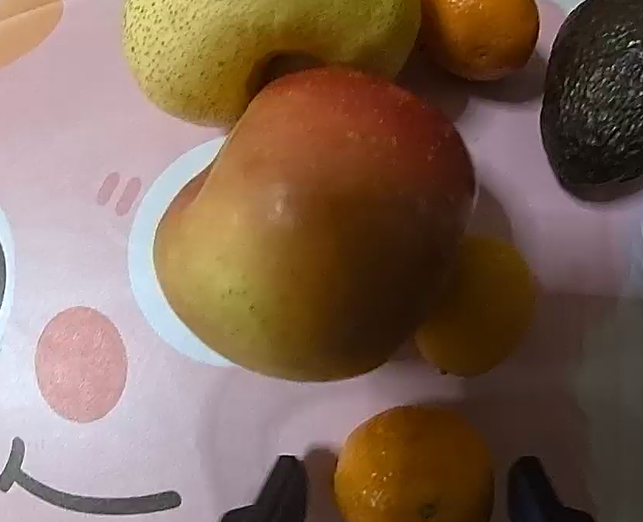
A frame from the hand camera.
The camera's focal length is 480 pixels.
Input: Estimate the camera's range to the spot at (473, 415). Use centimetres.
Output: 12.6 cm.
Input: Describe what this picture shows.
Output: Several fruits, including a large red and yellow mango, small orange citrus fruits, a speckled yellow-green fruit and a dark avocado, sit on a pink surface printed with a cartoon face, with two dark gripper fingertips at the bottom edge.
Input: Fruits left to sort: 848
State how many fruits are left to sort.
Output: There are 848 fruits left to sort.
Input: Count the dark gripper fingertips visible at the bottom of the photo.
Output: There are two dark gripper fingertips.
